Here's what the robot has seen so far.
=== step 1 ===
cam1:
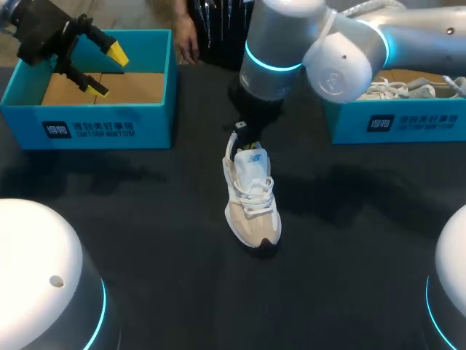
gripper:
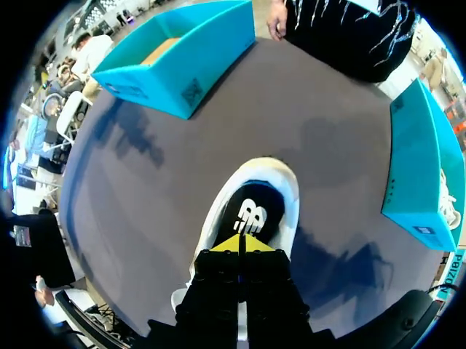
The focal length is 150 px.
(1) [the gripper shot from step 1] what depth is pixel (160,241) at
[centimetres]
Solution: about 22.9 cm
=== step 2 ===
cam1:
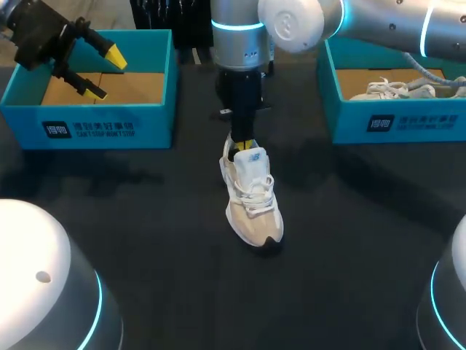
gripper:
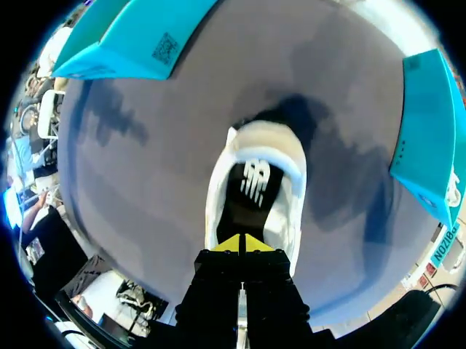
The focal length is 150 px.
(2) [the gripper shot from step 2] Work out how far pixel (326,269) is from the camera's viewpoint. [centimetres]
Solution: about 25.5 cm
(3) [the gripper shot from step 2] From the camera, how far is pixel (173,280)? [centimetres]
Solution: about 30.7 cm
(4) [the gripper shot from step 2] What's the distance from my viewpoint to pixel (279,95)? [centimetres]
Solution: about 17.8 cm
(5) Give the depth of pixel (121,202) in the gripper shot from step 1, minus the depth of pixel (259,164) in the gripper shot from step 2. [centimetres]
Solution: 8.9 cm
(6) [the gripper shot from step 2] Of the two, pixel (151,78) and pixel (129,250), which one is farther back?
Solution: pixel (129,250)
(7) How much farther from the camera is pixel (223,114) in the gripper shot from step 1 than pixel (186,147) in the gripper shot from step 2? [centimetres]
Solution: 4.8 cm
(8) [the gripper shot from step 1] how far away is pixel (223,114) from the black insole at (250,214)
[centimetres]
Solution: about 18.8 cm
